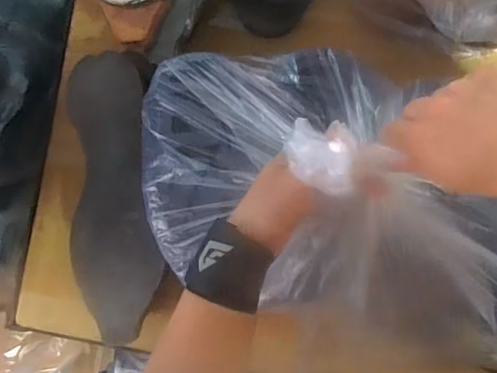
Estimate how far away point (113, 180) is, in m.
0.50
